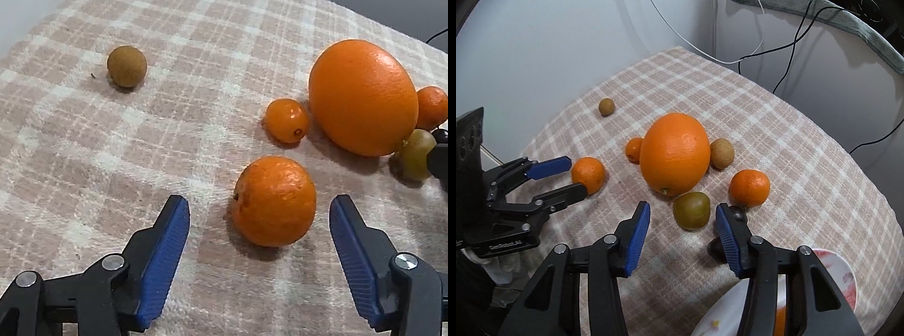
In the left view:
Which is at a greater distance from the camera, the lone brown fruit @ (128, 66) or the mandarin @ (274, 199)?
the lone brown fruit
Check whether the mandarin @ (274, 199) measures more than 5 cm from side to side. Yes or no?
no
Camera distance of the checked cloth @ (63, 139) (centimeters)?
~14.1 cm
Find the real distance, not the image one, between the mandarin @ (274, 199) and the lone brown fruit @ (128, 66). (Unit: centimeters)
~11.7 cm
